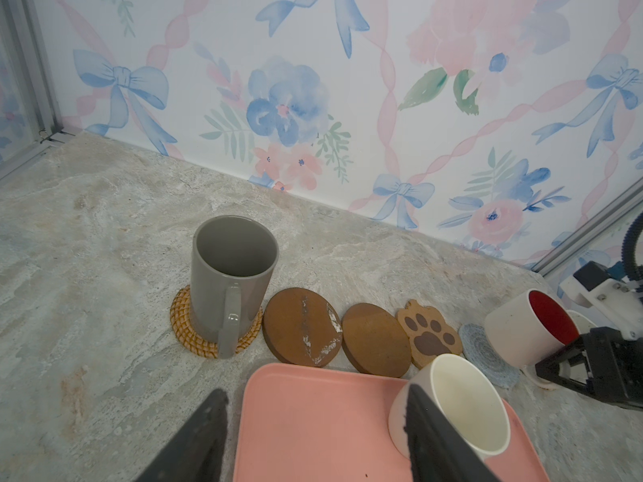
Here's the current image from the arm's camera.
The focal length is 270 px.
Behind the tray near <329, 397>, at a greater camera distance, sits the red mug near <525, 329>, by 57 mm.
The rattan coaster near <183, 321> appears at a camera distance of 303 mm.
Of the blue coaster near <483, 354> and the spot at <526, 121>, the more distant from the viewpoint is the spot at <526, 121>.
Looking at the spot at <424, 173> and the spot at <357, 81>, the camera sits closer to the spot at <357, 81>.
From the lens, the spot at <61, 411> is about 219 mm away.
